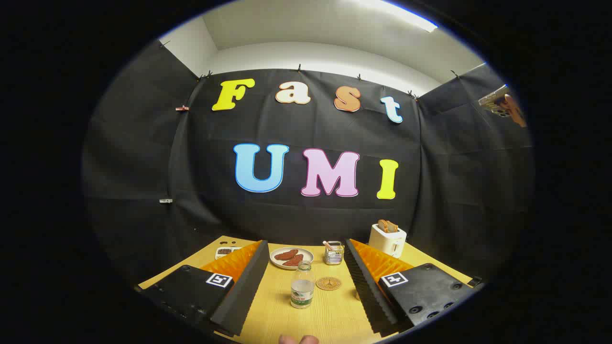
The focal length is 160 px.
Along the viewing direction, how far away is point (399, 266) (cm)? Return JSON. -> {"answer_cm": 8.1}
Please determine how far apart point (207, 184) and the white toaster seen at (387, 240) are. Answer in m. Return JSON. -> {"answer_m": 0.995}
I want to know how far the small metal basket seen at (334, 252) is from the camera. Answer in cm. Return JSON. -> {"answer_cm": 58.9}
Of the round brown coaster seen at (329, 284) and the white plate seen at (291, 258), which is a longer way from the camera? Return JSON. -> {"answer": "white plate"}
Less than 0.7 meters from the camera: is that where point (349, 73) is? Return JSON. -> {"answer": false}
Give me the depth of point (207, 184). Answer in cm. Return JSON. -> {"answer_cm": 78.1}
